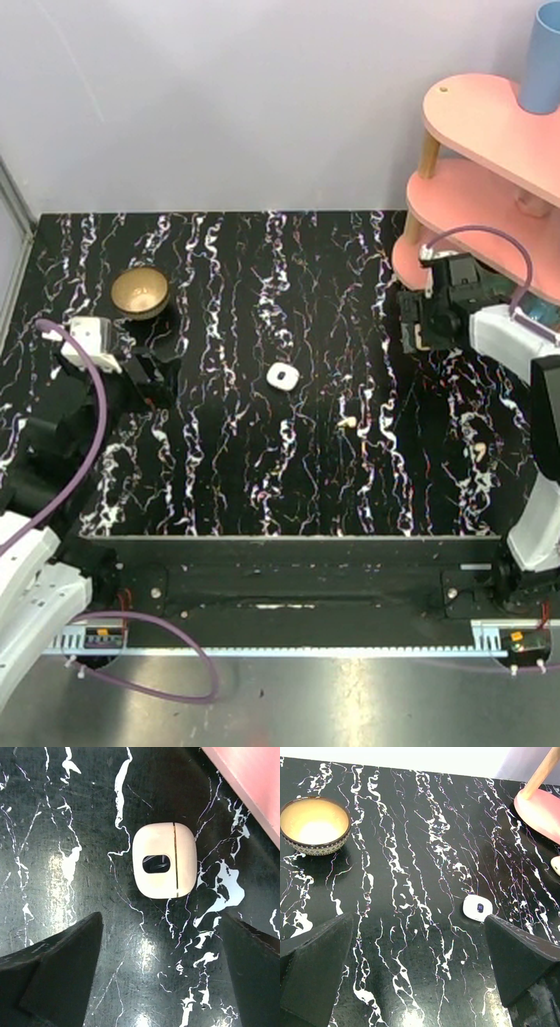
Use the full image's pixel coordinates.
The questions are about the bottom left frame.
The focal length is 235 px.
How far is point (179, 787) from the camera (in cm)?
16.9
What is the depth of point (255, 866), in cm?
18.4
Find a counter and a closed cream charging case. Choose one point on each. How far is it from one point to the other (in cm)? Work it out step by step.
Counter: pixel (58, 830), depth ≈ 17.4 cm
Closed cream charging case: pixel (164, 860), depth ≈ 15.7 cm
Offset in the image plane ≈ 8.3 cm
Depth offset = 17.4 - 15.7 = 1.7 cm
Straight-line distance = √(offset in the image plane² + depth offset²) = √(8.3² + 1.7²) = 8.5 cm
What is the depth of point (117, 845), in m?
0.178
